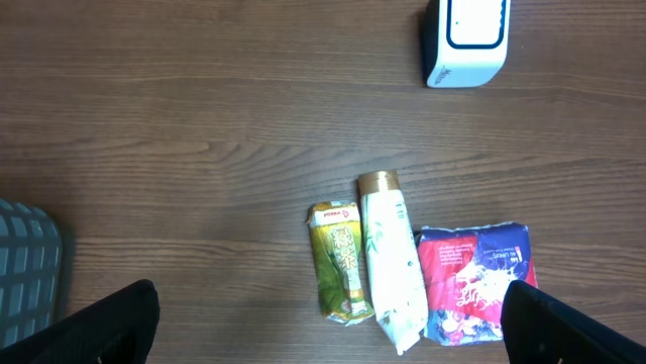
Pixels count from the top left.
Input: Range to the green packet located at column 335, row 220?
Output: It's roughly 37.1 centimetres from the lens.
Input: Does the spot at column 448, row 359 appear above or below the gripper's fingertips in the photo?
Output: In the photo, the spot at column 448, row 359 is below the gripper's fingertips.
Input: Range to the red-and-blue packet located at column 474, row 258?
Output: It's roughly 36.1 centimetres from the lens.
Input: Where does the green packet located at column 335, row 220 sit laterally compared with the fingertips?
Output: 1.3 centimetres to the right, approximately.
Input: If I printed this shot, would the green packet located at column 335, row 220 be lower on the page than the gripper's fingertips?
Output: No.
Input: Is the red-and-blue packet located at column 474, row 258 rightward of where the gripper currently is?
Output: Yes.
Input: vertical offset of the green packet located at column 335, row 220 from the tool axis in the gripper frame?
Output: The gripper's vertical error to the green packet located at column 335, row 220, expressed in its own frame, is 12.9 centimetres down.
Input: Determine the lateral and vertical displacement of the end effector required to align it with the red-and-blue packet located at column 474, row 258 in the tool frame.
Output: It's 16.6 centimetres to the right and 16.1 centimetres down.
